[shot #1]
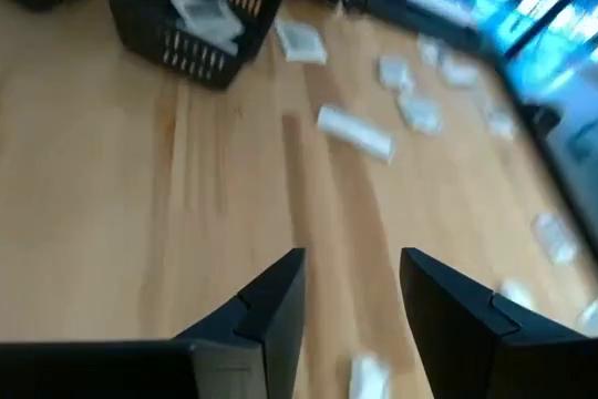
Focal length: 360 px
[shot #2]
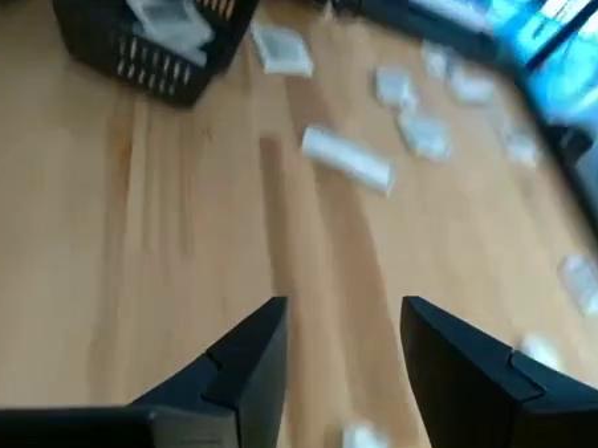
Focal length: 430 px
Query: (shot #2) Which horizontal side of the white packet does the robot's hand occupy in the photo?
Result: left
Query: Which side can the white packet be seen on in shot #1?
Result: right
